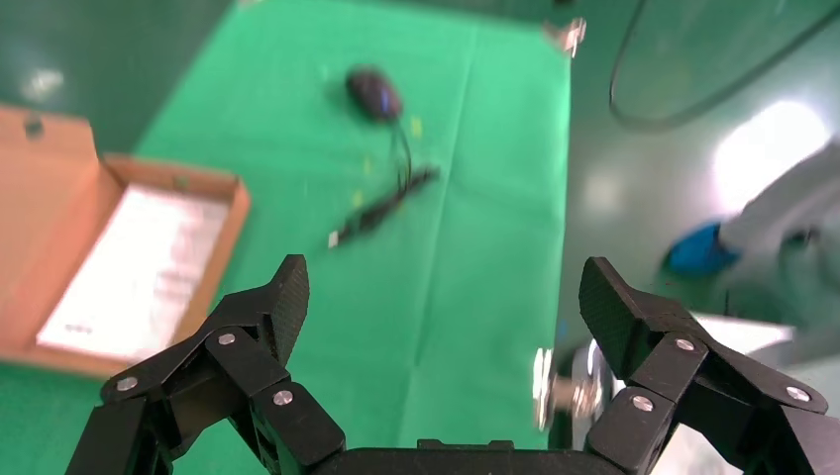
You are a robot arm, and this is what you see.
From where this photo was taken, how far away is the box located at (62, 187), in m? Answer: About 0.476 m.
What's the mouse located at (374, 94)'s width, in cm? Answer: That'd be about 5.3 cm.
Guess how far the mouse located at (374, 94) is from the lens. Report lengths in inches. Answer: I'd say 22.6 in.
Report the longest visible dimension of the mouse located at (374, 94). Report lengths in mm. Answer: Best guess, 90 mm.
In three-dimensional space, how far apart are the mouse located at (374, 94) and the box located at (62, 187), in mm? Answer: roughly 378 mm
